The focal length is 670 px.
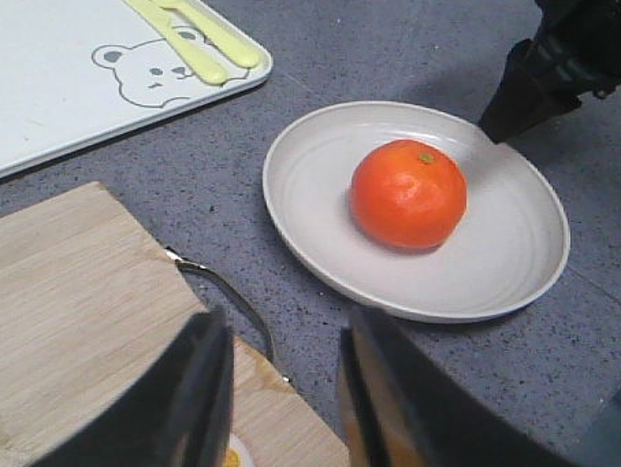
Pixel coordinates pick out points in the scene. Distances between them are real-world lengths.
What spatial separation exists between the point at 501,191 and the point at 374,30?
0.772ft

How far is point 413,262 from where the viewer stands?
1.412ft

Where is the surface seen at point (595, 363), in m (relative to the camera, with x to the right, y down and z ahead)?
(0.164, 0.074, 0.399)

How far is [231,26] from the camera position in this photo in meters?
0.57

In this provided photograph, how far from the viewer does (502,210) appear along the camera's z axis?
0.48m

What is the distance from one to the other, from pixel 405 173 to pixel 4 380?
9.51 inches

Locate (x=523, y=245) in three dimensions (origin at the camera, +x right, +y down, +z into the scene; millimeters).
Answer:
(140, 8, 452)

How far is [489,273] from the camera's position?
435mm

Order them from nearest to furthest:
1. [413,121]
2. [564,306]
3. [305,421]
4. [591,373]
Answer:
[305,421]
[591,373]
[564,306]
[413,121]

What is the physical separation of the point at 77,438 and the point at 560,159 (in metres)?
0.52

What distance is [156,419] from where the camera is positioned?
8.1 centimetres

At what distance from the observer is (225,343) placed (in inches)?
4.40

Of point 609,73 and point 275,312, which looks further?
point 609,73

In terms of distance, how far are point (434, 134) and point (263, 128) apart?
5.09 inches

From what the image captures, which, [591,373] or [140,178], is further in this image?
[140,178]

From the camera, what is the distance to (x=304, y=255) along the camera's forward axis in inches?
15.21

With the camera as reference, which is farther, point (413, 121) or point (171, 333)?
point (413, 121)

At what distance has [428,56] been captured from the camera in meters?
0.62

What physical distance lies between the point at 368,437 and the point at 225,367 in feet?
0.08

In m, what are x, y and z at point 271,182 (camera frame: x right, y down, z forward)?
(-0.025, -0.033, 0.429)

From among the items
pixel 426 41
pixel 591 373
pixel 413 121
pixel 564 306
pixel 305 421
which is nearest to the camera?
pixel 305 421

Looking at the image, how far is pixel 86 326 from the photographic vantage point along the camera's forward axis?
339mm

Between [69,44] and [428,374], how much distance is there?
0.51m
